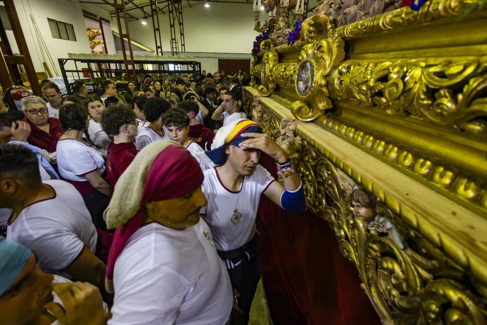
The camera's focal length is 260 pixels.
Could you work out the distance between the dark trousers located at 97,207 and the blue yellow red headband located at 228,138?
4.2 feet
What distance is the man wearing eyeglasses located at 41,124 from the camera at?
7.9 feet
What's the camera's distance to the dark trousers located at 97,207?
6.3 feet
Less than 2 feet between the lens and the religious portrait medallion located at 305,78?
no
Guess how far the red headscarf located at 158,187 is from the lens.
3.0 feet
Please report the distance between the lens and the blue yellow red headband located at 228,138.
4.1 feet
